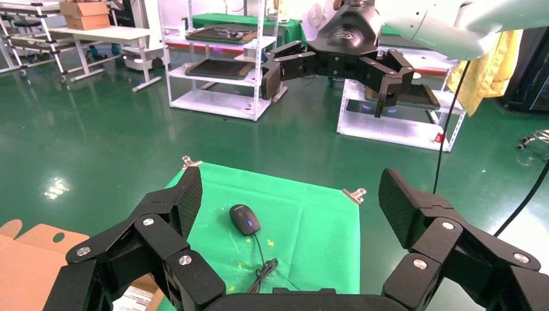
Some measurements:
Operator: Which is the far one, point column 51, row 192 or point column 69, row 15?
Robot: point column 69, row 15
Operator: Which is the far one, point column 390, row 153 or point column 476, row 238?
Robot: point column 390, row 153
Operator: Which is the far one, point column 239, row 181 or point column 72, row 189?
Robot: point column 72, row 189
Operator: Could you tell me how far apart point column 476, row 238 and point column 69, row 15 really are?
Robot: approx. 3.69 metres
Operator: Checking: how far is point column 535, row 227 from my camera right now?
Robot: approx. 1.61 metres
Operator: Can you measure point column 535, row 227 to point column 390, row 153?
Robot: approx. 0.99 metres
